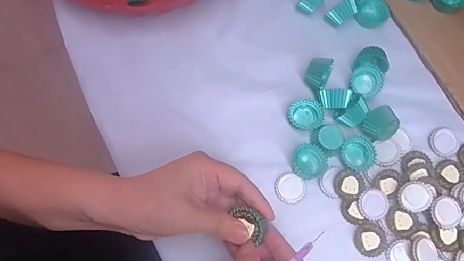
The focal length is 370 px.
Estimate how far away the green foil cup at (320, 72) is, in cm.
36.7
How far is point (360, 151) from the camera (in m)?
0.35
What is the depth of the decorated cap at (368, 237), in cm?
33.3
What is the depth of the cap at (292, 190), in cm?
34.7
